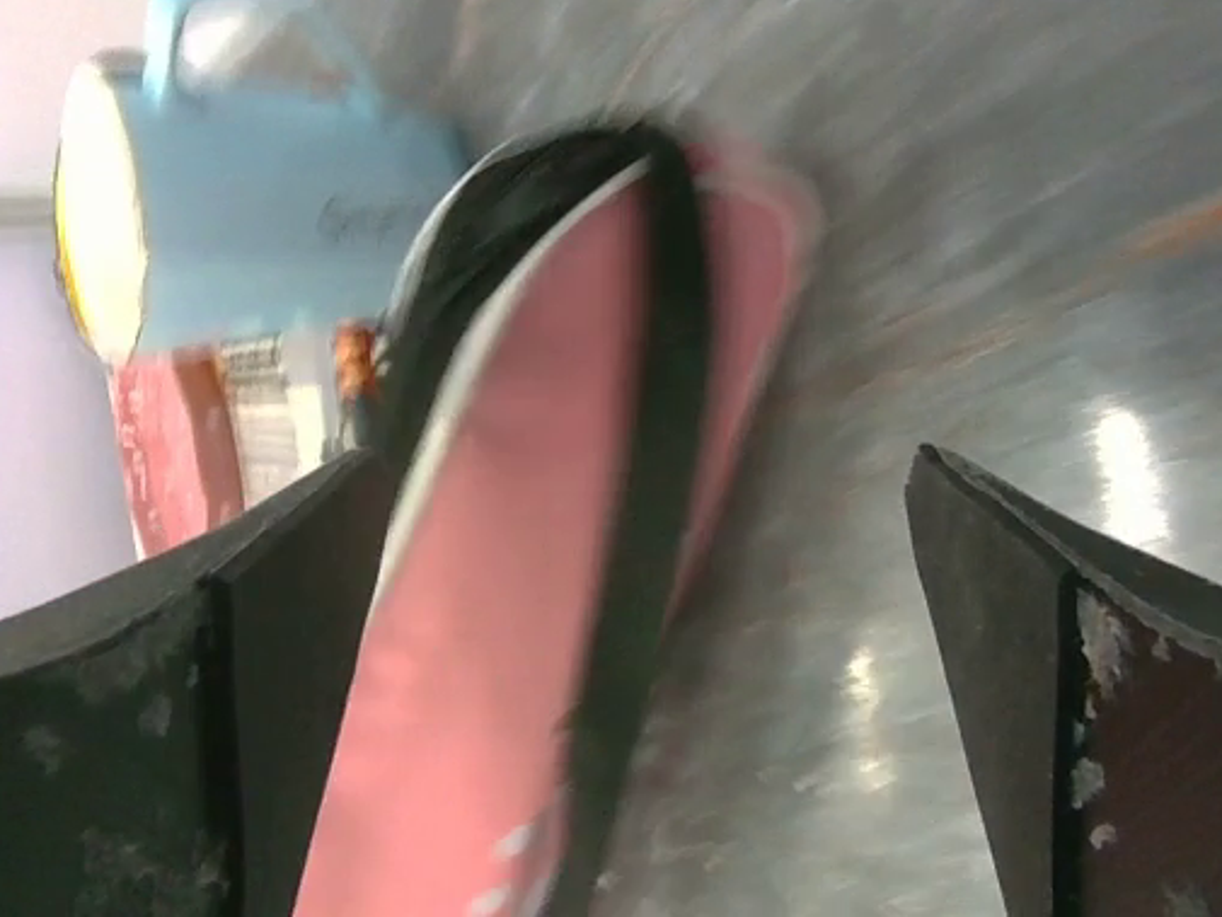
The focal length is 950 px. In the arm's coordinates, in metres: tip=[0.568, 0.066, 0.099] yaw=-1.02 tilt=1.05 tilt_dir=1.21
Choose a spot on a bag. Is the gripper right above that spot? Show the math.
Bag: at (598, 289)
Going straight down, the gripper lands at: (932, 404)
Error right in the picture ≈ -0.032 m
Error up in the picture ≈ 0.027 m
Picture right, in the arm's axes = (cos(yaw), sin(yaw)) = (cos(-1.02), sin(-1.02)) = (0.523, -0.852)
Picture up, in the arm's axes = (-sin(yaw), cos(yaw)) = (0.852, 0.523)
Move = error right × picture right + error up × picture up = -0.032 × (0.523, -0.852) + 0.027 × (0.852, 0.523) = (0.006, 0.041) m
Target = tip + move = (0.568, 0.066) + (0.006, 0.041) = (0.574, 0.107) m
Distance to move = √(0.006² + 0.041²) = 0.041 m
Lined up (within 0.02 m)? 0.041 ≥ 0.02, so no
